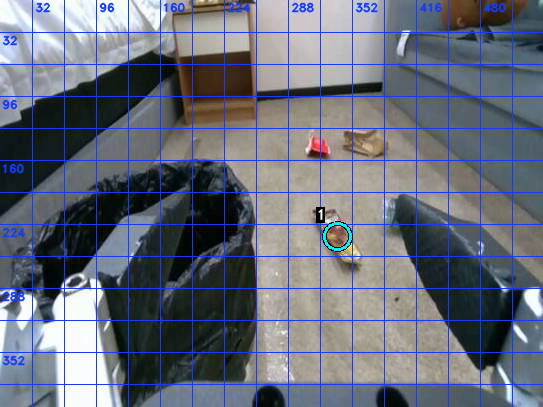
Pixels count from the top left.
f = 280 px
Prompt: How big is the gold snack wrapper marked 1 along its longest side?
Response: 184 mm

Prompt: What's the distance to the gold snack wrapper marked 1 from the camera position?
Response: 736 mm

